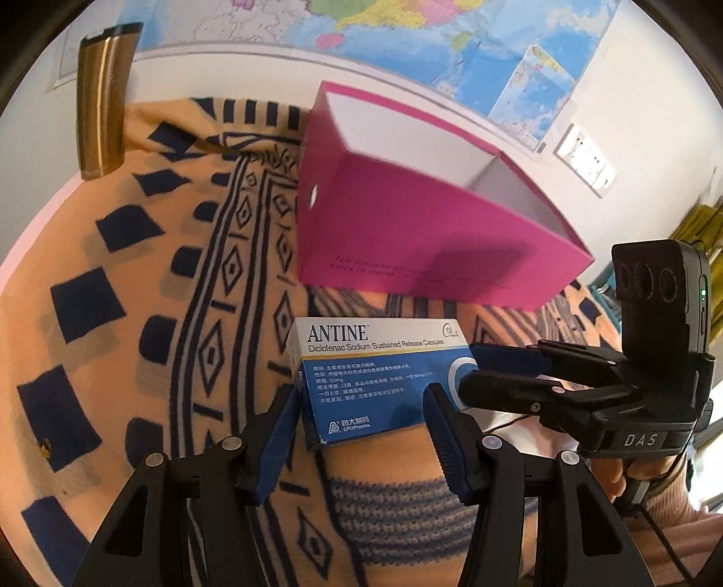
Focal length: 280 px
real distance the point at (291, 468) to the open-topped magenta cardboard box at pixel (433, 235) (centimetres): 16.3
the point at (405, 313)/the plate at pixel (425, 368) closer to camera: not visible
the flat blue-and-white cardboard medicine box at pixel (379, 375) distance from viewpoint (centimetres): 12.9
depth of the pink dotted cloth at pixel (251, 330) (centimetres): not visible
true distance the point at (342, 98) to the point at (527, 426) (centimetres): 38.6
